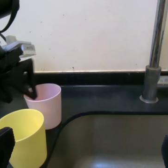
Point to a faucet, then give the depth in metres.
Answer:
(155,55), 0.383 metres

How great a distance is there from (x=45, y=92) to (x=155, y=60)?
0.286 m

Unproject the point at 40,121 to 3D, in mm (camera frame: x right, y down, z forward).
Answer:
(-75, 65, 264)

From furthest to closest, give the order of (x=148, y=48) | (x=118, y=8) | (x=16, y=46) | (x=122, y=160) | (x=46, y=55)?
(x=46, y=55) → (x=148, y=48) → (x=118, y=8) → (x=16, y=46) → (x=122, y=160)

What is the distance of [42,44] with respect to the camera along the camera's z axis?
49.0cm

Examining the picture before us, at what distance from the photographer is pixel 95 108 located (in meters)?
0.405

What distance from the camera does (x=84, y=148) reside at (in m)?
0.302

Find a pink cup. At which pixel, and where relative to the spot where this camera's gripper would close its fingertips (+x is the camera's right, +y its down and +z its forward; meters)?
[47,104], offset (-0.075, 0.006, 0.211)

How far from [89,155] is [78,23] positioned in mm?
357

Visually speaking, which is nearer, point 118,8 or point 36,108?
point 36,108

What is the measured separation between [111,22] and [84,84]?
21.0 centimetres

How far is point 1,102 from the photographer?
0.459 metres

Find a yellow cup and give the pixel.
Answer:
[21,135]

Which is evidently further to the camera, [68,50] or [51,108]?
[68,50]

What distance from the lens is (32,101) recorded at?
0.306 m

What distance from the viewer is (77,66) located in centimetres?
51.0

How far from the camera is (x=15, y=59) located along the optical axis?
10.71 inches

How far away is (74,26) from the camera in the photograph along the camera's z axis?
45.9 centimetres

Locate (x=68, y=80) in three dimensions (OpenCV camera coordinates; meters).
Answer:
(-0.052, -0.013, 0.519)

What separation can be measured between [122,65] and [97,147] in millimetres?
286
